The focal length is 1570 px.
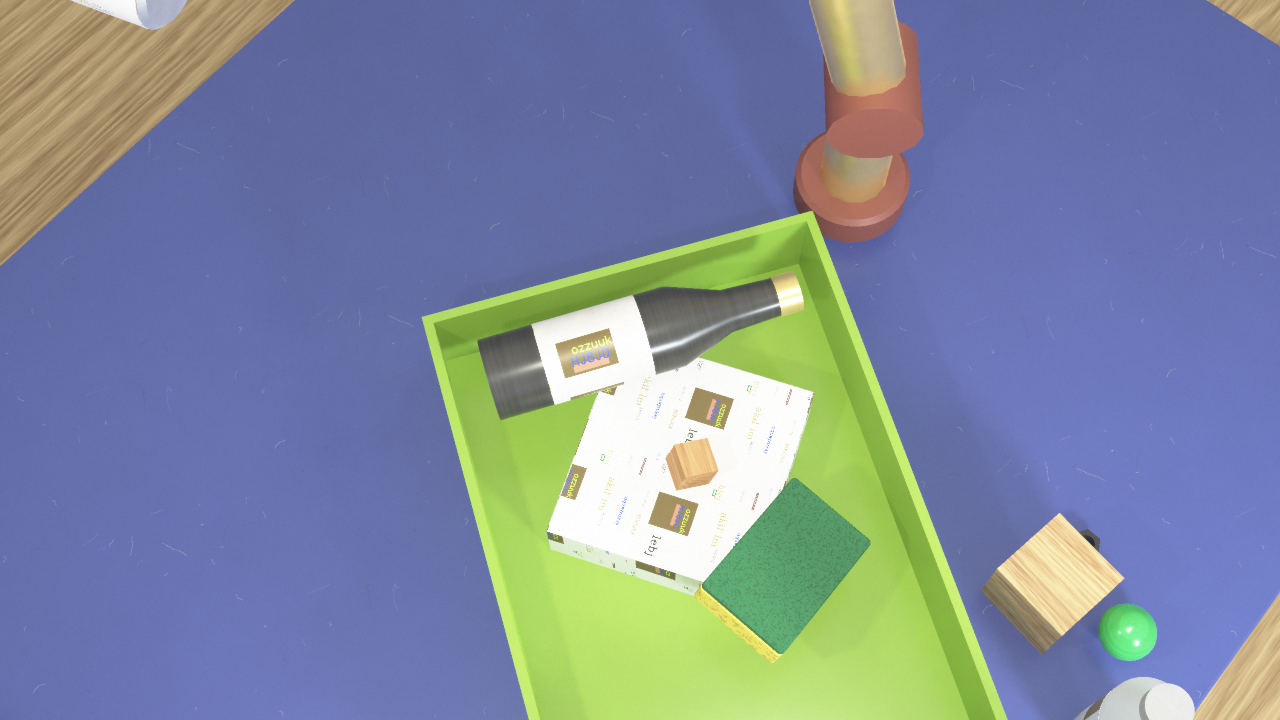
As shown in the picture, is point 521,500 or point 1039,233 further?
point 1039,233

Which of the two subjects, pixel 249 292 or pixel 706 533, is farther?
pixel 249 292

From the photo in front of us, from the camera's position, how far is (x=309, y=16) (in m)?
1.337

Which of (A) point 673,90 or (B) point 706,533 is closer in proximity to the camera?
(B) point 706,533

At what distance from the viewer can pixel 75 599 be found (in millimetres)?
1145

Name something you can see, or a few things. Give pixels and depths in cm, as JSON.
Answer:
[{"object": "bottle", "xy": [624, 340], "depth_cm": 110.0}, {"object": "box", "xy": [635, 484], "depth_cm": 111.9}]

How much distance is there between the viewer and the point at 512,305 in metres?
1.156

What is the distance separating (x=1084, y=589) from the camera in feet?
3.529

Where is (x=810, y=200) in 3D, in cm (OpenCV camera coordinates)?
(13.3, -12.4, 122.4)

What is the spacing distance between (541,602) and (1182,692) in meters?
0.440

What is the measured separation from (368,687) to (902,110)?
0.550 meters

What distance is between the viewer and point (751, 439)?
1131 mm

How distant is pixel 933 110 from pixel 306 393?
0.554 meters

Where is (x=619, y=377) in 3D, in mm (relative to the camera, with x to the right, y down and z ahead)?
(-14, 12, 1111)

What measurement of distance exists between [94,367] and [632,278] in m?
0.423

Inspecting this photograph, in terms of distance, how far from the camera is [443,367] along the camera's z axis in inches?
44.49

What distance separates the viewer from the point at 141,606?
3.747 ft

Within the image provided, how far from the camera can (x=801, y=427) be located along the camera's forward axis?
113.4 cm
